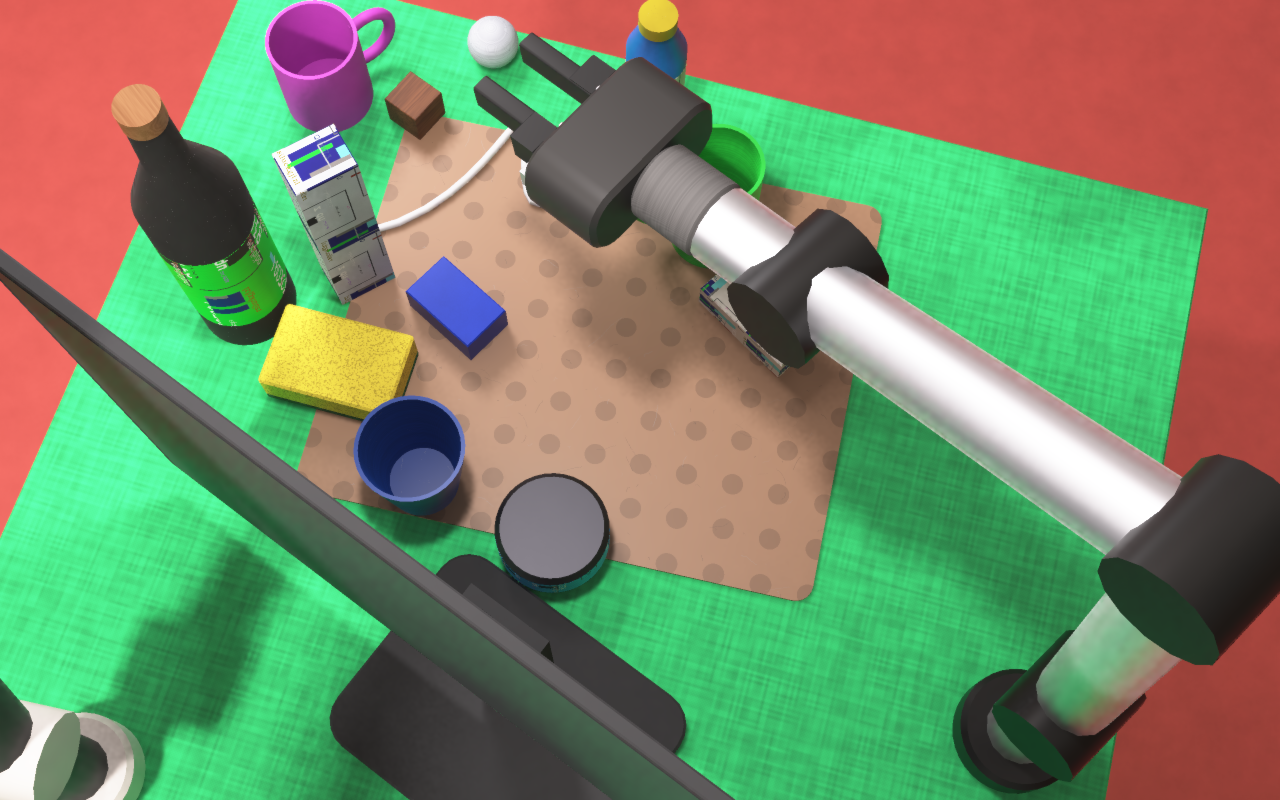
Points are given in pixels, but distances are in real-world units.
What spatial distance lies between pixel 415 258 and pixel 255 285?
0.150 m

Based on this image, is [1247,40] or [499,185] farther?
[1247,40]

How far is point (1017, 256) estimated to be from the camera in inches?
48.10

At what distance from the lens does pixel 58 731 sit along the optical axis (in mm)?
913

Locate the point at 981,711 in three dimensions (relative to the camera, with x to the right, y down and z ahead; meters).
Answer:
(0.242, 0.221, 1.063)

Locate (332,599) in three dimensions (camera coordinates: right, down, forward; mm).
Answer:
(-229, 149, 1117)

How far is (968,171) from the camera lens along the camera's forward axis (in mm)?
1247

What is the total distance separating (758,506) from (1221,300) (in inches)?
48.04

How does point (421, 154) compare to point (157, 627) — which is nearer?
point (157, 627)

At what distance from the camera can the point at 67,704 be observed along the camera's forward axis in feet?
3.571

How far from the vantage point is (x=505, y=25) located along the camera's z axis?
1241mm

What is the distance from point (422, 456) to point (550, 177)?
326mm

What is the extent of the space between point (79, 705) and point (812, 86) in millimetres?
1467

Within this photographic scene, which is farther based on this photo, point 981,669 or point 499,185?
point 499,185

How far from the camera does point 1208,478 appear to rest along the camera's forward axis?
2.195 ft

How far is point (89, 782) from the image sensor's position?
1011 mm

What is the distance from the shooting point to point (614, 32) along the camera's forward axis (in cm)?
223.0
